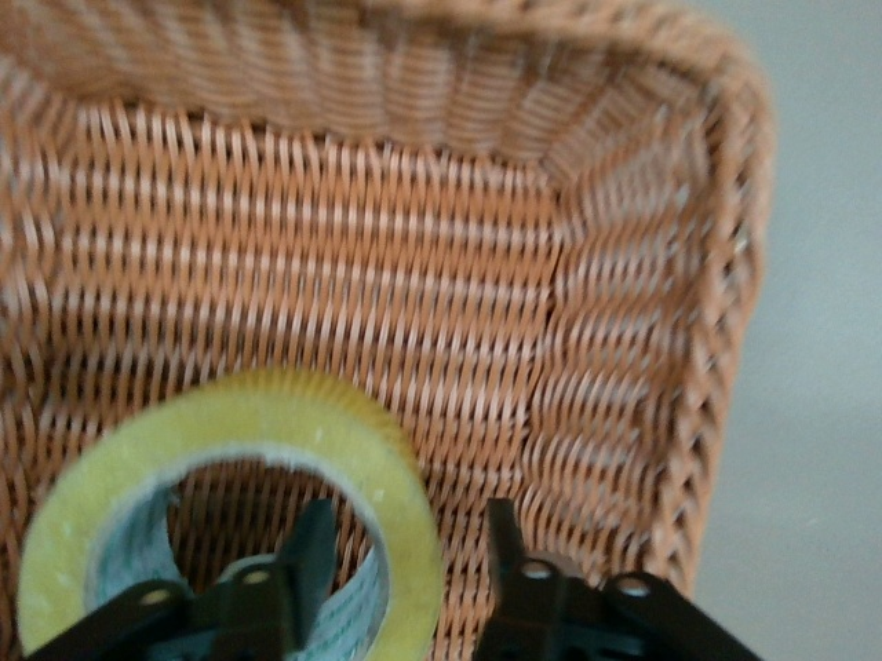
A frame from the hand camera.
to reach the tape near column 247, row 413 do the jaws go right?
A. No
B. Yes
A
